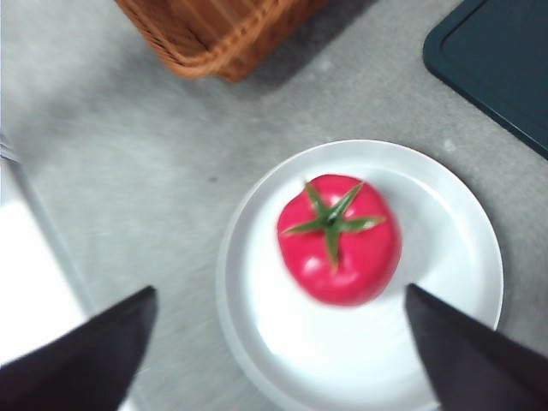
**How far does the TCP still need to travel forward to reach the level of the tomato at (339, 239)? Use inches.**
3.8 in more.

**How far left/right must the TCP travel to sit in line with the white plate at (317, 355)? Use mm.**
24 mm right, approximately.

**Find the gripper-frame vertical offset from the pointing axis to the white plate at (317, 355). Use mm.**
Move 119 mm down.

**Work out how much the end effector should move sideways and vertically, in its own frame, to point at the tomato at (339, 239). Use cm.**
You'd move 3.3 cm right and 2.8 cm down.

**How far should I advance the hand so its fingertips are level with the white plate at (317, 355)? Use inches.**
The white plate at (317, 355) is 4.1 in ahead.

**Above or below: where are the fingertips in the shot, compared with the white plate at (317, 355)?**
In the shot, the fingertips are above the white plate at (317, 355).

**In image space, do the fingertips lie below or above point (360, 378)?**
In the picture, the fingertips are above point (360, 378).

